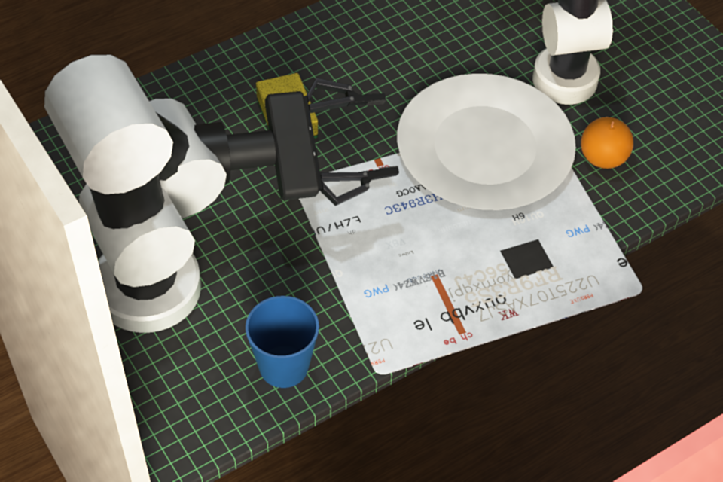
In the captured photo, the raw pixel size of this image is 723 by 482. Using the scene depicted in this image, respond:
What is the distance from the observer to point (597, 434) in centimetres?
245.1

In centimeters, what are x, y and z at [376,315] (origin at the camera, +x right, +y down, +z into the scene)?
(1.9, 9.7, 168.2)

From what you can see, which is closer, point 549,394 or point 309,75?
point 309,75

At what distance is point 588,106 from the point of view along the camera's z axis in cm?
190.8

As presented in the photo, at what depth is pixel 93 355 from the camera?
4.091 feet

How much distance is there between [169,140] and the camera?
1.409 meters

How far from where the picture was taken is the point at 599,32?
181.3cm

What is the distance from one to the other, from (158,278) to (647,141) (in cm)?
74.1

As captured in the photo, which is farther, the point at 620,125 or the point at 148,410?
the point at 620,125

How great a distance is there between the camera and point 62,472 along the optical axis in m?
2.370

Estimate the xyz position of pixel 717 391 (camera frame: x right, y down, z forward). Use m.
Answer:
(0.687, 0.290, 2.513)

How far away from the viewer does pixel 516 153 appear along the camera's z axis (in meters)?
1.844

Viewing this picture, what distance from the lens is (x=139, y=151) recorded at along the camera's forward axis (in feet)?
4.588

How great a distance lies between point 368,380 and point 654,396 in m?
1.044

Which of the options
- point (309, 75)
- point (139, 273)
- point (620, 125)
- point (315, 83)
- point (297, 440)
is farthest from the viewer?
point (297, 440)

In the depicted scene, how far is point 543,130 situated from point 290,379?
0.547 metres

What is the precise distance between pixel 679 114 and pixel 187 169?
2.477ft

